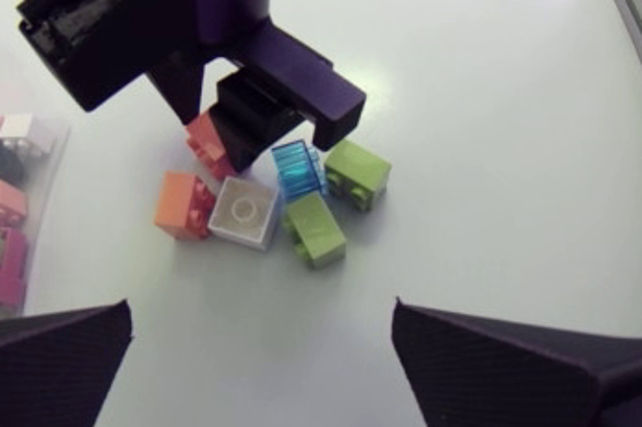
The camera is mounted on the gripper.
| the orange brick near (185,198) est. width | 3.0cm |
